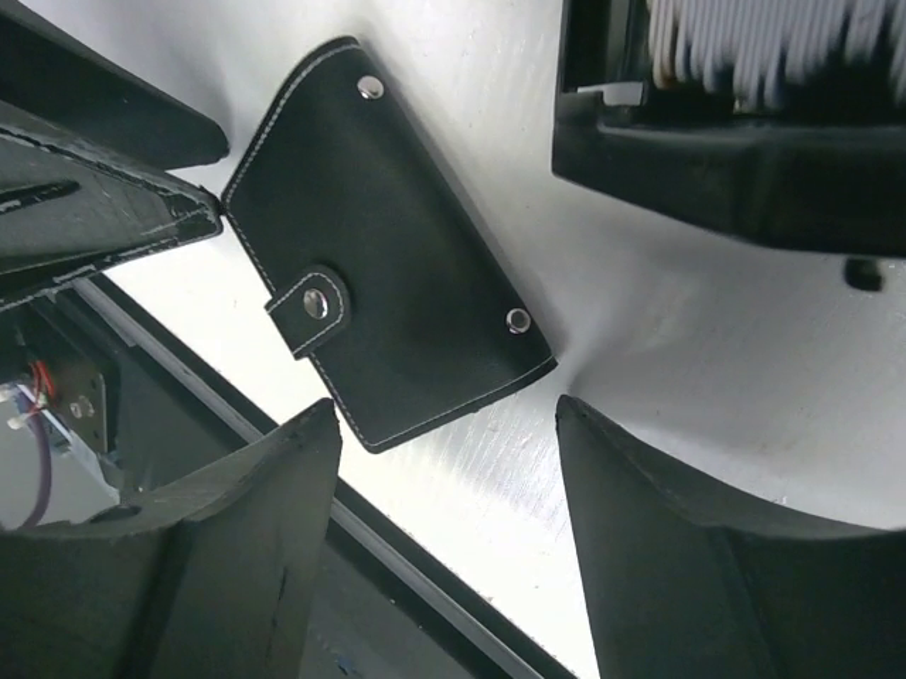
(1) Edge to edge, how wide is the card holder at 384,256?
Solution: 10.6cm
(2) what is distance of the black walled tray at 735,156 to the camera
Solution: 5.2cm
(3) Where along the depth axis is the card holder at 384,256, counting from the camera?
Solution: 15.6cm
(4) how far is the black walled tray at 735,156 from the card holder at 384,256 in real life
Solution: 11.4cm
